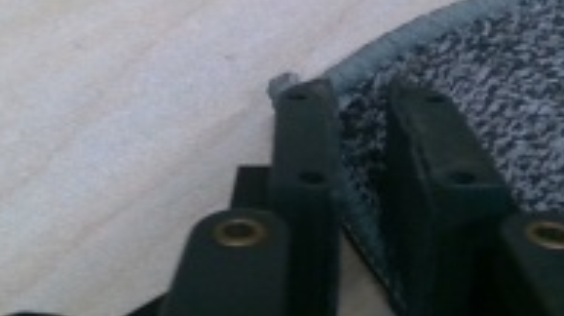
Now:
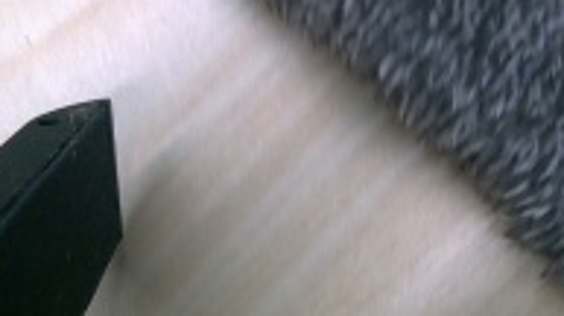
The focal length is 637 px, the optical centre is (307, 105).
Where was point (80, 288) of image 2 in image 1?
on the gripper
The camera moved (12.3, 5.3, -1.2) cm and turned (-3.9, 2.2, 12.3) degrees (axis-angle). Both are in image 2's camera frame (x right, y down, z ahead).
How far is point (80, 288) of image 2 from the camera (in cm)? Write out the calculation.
Same point in image 1: it moves with the camera, so can't triangulate
Depth by eye ≈ 7.9 cm
